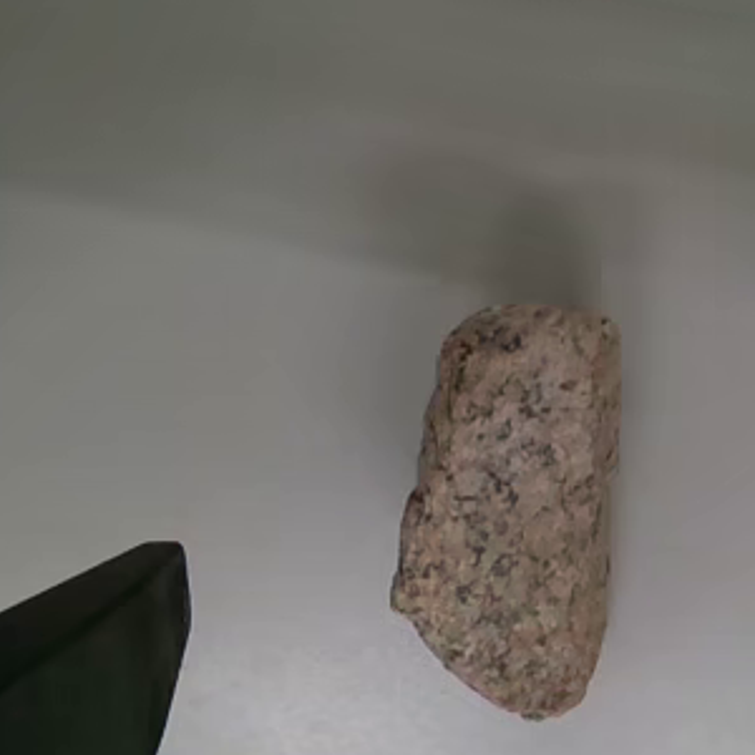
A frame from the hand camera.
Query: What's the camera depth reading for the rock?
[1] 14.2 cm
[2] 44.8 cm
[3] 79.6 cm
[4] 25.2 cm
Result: 1
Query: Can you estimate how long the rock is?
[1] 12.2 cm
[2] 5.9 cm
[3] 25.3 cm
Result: 2
